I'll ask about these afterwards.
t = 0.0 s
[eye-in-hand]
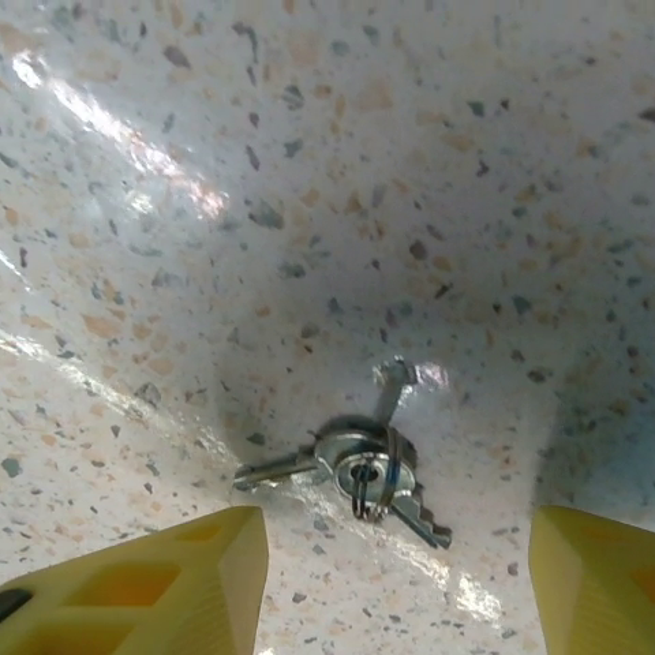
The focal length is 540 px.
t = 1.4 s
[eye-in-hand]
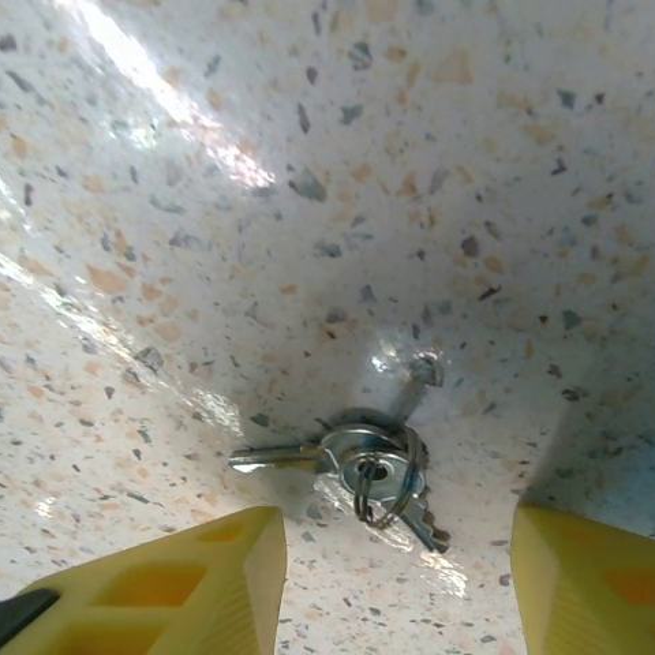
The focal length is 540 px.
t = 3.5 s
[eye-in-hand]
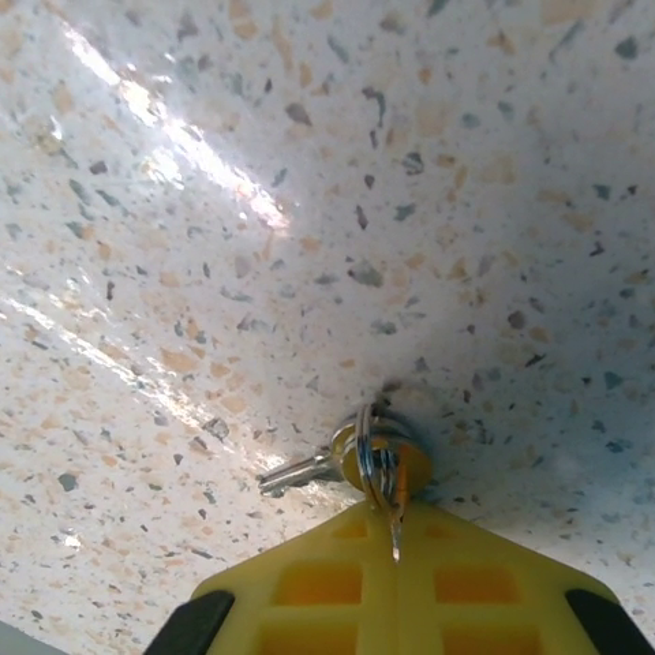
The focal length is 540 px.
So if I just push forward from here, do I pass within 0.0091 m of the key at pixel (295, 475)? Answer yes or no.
no
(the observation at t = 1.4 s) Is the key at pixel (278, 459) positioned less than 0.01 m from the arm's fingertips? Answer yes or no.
no
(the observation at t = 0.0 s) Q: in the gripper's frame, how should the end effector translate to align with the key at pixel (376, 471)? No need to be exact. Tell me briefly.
Go 0.00 m left and 0.01 m up.
